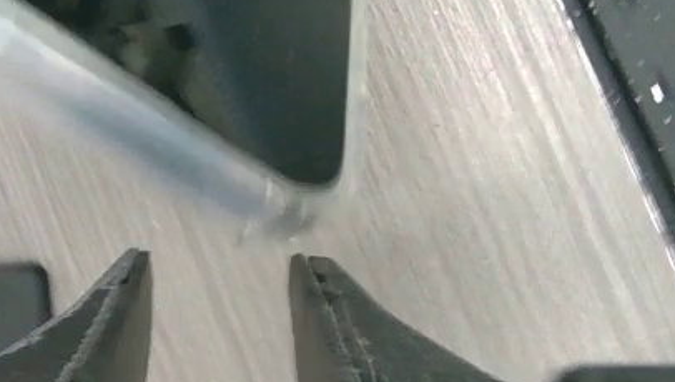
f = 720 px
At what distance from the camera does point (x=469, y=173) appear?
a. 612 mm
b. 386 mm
b. 386 mm
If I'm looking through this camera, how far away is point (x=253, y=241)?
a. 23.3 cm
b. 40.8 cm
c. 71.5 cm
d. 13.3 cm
b. 40.8 cm
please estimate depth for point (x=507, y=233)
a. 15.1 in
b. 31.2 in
a. 15.1 in
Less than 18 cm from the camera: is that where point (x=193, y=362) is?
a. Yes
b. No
b. No
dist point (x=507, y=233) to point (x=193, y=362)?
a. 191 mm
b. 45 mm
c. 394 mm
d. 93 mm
a. 191 mm
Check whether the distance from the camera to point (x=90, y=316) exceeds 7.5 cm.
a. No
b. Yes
b. Yes
